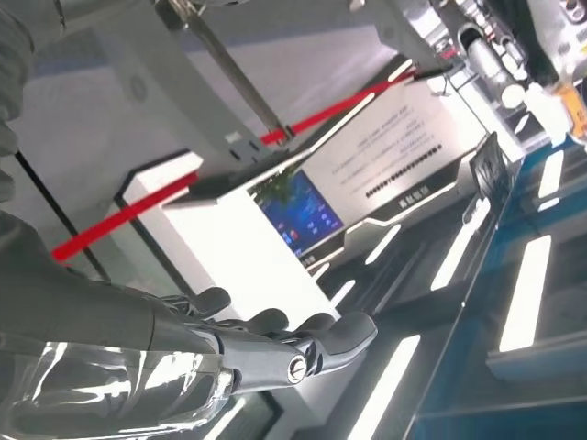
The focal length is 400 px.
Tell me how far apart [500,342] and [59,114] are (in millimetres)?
2847

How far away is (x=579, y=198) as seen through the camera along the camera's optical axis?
3575 mm

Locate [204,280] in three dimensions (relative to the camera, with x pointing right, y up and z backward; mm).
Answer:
(-769, -516, -3360)

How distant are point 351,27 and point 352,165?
10.253 feet

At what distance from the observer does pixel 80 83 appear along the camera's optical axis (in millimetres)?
1951

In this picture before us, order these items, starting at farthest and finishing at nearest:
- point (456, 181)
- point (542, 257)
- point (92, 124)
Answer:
1. point (456, 181)
2. point (542, 257)
3. point (92, 124)

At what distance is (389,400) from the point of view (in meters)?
2.820

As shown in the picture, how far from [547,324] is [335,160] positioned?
477.5cm

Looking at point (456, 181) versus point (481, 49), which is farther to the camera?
point (456, 181)

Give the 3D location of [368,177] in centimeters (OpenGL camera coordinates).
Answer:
(127.9, 73.2, -686.4)

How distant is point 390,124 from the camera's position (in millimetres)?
6564

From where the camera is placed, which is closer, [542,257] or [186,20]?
[186,20]

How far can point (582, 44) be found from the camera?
1.380 meters

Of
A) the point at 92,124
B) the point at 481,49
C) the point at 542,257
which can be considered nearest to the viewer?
the point at 481,49

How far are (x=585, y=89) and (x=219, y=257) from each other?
267.3cm

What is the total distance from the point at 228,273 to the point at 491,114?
15.104ft

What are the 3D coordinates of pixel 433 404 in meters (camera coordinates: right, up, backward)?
(0.838, -1.110, -2.373)

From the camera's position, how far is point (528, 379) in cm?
222.7

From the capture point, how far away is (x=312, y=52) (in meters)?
3.841

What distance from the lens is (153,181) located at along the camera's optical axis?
10.772ft

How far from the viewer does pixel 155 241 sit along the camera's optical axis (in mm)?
3623

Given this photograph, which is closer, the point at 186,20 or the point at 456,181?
the point at 186,20

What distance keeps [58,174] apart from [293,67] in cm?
236.9
